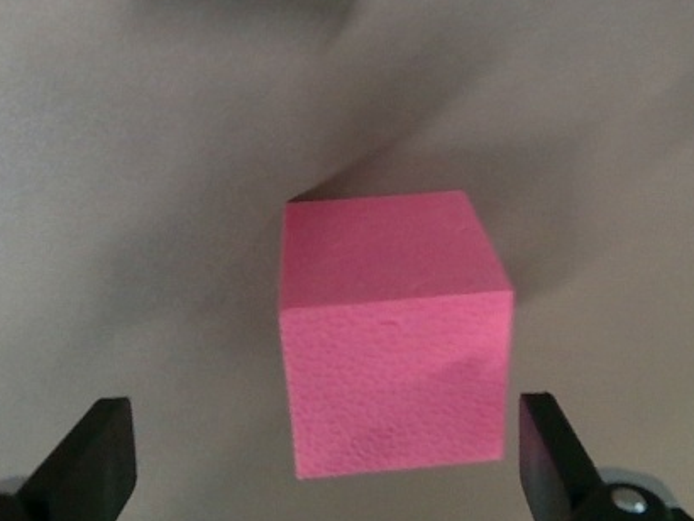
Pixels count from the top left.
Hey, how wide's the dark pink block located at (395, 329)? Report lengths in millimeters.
~60 mm
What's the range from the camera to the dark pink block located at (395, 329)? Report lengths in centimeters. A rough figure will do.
~17 cm
